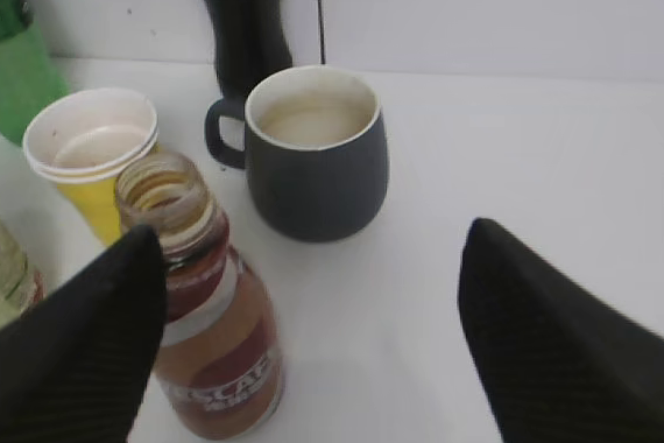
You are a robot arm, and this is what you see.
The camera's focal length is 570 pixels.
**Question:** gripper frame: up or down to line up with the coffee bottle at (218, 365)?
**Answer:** down

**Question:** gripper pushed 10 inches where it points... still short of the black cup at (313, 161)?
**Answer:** no

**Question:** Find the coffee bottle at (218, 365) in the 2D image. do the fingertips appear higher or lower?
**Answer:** higher

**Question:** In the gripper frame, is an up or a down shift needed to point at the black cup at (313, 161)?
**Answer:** down

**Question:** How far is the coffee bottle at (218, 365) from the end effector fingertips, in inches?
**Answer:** around 4.7 inches

